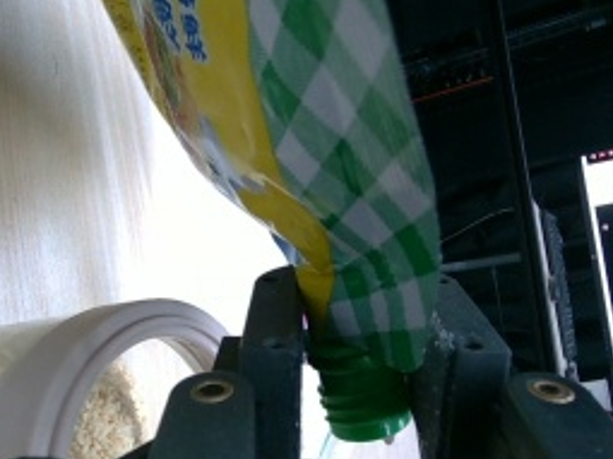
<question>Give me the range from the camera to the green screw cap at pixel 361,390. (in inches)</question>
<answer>3.5</answer>
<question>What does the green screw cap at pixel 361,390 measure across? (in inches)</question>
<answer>0.6</answer>
